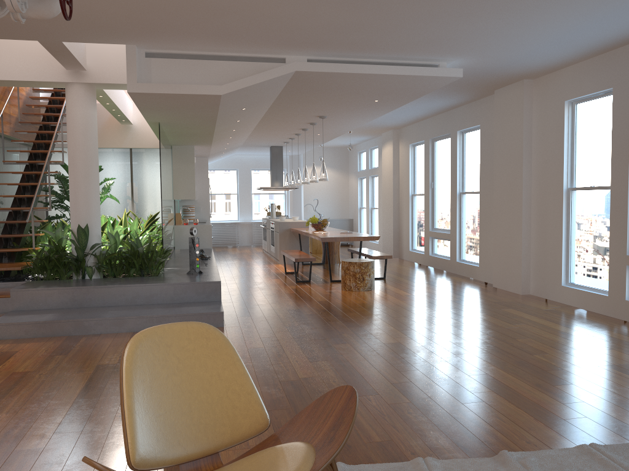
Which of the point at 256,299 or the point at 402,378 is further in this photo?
the point at 256,299

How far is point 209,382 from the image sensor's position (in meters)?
2.13

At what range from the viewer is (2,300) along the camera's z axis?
17.9 feet

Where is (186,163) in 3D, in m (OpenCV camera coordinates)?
(-2.34, -1.32, 9.95)

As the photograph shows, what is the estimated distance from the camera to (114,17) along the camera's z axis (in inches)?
171

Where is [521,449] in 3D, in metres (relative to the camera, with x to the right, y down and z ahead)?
(1.01, 1.04, 2.65)

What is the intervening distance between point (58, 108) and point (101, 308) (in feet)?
16.4

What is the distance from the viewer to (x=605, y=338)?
186 inches

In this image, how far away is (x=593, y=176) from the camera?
596 centimetres

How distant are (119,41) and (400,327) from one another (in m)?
3.74

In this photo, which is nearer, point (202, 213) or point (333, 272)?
point (333, 272)

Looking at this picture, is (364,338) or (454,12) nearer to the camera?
(454,12)

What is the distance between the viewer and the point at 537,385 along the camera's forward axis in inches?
140

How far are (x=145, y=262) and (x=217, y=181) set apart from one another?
9.13 m

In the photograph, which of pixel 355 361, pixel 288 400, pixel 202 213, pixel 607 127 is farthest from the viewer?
pixel 202 213

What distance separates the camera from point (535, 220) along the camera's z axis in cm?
680

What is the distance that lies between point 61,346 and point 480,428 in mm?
3548

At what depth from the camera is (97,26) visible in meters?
4.57

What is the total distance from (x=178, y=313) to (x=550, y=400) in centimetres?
338

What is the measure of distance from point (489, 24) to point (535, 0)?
0.56 meters

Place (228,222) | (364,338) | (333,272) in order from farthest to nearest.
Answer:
1. (228,222)
2. (333,272)
3. (364,338)

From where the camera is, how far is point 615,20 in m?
4.57

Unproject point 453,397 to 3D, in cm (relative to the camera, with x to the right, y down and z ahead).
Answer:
(86, 100, 337)
